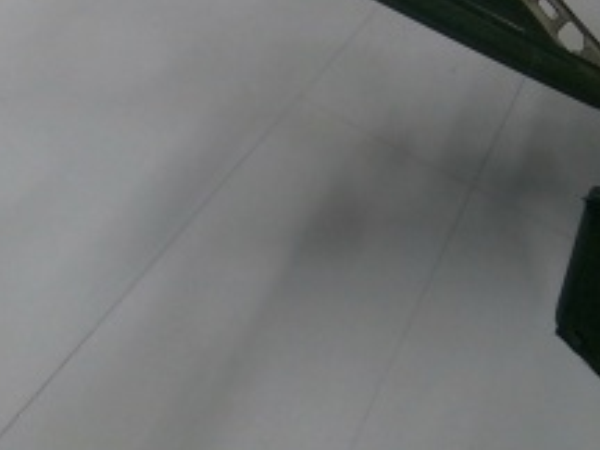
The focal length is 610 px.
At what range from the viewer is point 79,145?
0.245 m

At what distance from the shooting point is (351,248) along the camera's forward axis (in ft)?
0.812

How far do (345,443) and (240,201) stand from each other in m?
0.105

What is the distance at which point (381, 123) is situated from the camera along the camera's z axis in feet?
0.998

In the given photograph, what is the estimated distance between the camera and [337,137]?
0.289 metres

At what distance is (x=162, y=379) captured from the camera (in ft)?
0.626

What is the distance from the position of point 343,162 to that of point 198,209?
74 mm

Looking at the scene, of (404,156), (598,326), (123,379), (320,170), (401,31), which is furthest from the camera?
(401,31)

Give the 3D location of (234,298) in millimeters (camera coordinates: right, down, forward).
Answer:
(-24, 27, 218)

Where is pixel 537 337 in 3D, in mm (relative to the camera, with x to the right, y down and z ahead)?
(91, 44, 244)

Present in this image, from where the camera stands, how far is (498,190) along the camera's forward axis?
294mm

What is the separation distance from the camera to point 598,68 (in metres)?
0.200

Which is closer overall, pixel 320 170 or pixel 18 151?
pixel 18 151

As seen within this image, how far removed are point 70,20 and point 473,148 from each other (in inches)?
8.26

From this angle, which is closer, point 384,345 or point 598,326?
point 598,326

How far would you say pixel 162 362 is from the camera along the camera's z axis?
0.638ft

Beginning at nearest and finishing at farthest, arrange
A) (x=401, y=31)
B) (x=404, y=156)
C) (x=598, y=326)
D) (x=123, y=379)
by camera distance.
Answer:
(x=598, y=326) → (x=123, y=379) → (x=404, y=156) → (x=401, y=31)

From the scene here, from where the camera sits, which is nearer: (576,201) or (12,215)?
(12,215)

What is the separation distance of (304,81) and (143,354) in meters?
0.171

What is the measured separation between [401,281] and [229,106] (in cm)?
11.4

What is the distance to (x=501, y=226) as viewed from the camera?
0.915ft

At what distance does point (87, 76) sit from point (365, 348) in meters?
0.175

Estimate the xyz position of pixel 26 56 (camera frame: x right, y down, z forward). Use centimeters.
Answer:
(-12.7, -7.9, 27.1)
